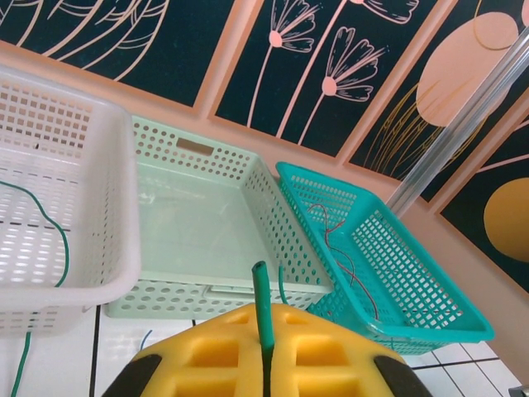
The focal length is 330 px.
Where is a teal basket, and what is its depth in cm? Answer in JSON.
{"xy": [426, 314], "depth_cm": 52.1}
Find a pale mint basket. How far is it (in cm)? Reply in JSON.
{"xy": [216, 214], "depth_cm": 55.0}
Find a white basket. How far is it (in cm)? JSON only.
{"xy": [67, 141], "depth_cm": 46.3}
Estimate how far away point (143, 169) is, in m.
0.55
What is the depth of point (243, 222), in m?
0.57
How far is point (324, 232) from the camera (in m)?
0.67
